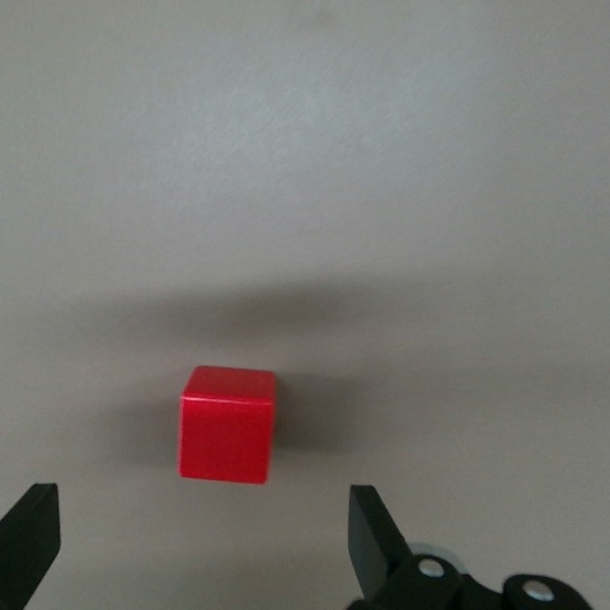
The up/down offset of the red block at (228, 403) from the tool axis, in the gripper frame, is 0.007 meters up.
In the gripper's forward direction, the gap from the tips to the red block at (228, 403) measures 0.087 meters.
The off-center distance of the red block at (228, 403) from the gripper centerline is 0.006 meters right.
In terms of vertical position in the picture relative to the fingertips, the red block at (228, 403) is further up.
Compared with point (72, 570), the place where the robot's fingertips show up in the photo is higher.
